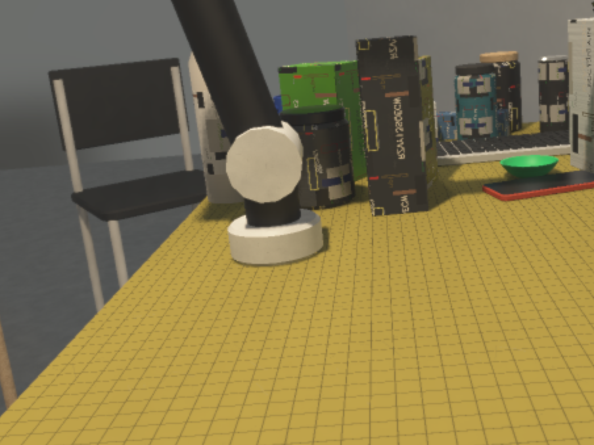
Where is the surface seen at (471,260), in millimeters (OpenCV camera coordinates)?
(161, 35, 671)

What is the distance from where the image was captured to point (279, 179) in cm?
70.6

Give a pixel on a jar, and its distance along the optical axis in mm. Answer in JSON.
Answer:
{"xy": [323, 155], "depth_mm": 893}

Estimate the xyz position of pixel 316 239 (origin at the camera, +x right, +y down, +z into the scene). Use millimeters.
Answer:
(19, 17, 737)

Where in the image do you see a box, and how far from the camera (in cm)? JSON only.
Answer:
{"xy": [392, 124], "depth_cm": 82.7}

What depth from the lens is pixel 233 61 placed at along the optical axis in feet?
2.266

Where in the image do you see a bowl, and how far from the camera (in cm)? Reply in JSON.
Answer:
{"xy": [528, 162], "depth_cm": 99.6}

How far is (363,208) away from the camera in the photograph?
2.955ft

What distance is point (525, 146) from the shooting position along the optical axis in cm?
108.2

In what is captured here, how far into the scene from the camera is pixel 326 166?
0.897m

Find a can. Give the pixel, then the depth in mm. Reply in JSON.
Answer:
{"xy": [553, 93], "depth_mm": 1205}

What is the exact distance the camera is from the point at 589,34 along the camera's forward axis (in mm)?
894

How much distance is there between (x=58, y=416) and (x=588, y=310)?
1.222ft

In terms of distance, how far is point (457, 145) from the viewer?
3.773ft

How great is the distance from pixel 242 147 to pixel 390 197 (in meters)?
0.223

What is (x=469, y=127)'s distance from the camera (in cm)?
120.3
